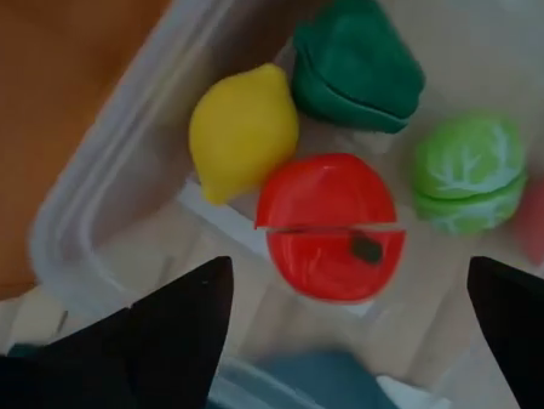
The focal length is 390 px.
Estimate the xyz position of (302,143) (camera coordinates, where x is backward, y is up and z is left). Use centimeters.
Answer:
(-19.0, 2.9, -1.5)

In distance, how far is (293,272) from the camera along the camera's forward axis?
14.2 cm

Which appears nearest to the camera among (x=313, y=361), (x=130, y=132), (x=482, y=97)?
(x=130, y=132)

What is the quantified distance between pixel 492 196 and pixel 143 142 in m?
0.14

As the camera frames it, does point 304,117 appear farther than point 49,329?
No

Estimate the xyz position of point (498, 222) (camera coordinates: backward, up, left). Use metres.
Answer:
(-0.156, -0.008, -0.096)

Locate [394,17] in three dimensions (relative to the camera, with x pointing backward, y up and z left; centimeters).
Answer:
(-17.7, 8.6, -5.7)

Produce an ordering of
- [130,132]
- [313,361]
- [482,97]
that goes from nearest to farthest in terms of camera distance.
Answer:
1. [130,132]
2. [482,97]
3. [313,361]

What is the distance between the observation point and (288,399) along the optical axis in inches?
6.12

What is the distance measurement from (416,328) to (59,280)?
16.9 centimetres

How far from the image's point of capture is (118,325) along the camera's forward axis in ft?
0.23

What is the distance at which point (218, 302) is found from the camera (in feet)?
0.31

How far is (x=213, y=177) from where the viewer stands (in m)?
0.16

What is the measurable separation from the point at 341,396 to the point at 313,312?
4.5cm

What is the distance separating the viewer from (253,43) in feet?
0.53

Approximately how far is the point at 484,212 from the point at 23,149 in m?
0.20

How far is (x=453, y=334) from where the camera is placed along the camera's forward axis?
20.5cm

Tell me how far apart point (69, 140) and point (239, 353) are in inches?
5.26

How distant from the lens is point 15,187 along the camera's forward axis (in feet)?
0.61

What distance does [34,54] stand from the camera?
172 millimetres

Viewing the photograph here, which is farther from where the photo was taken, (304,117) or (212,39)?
(304,117)

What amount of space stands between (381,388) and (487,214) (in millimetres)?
119

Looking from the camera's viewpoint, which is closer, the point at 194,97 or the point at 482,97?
the point at 194,97
